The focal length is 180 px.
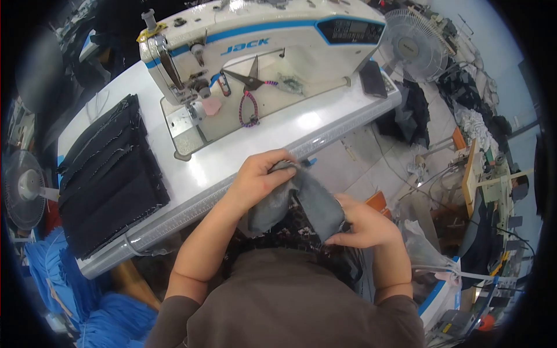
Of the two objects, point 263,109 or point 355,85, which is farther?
point 355,85

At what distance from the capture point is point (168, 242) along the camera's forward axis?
41.0 centimetres

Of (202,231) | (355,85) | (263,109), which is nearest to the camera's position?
(202,231)

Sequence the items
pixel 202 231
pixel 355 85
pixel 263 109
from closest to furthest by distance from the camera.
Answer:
pixel 202 231, pixel 263 109, pixel 355 85

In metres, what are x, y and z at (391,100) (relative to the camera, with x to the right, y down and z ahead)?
(0.375, -0.240, 0.453)

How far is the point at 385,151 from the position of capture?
3.836 feet

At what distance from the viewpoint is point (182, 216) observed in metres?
0.312

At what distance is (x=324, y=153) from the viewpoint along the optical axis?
1.185m

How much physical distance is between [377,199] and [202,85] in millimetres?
735

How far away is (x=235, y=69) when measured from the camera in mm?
382

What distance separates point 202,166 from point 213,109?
0.126 m

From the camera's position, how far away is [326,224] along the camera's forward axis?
25.4cm

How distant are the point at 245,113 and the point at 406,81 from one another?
54.31 inches

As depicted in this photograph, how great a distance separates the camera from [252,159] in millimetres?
251

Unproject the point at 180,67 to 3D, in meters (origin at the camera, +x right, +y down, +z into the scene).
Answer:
(-0.129, -0.145, 0.184)

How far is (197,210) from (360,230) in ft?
0.958

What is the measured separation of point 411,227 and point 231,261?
83.3 centimetres

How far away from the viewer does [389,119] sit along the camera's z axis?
4.165 ft

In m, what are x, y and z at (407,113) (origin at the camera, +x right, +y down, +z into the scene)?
(0.840, -0.391, 0.862)

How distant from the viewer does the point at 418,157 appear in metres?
1.197

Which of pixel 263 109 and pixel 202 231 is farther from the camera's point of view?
pixel 263 109

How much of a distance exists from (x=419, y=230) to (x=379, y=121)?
0.948 metres
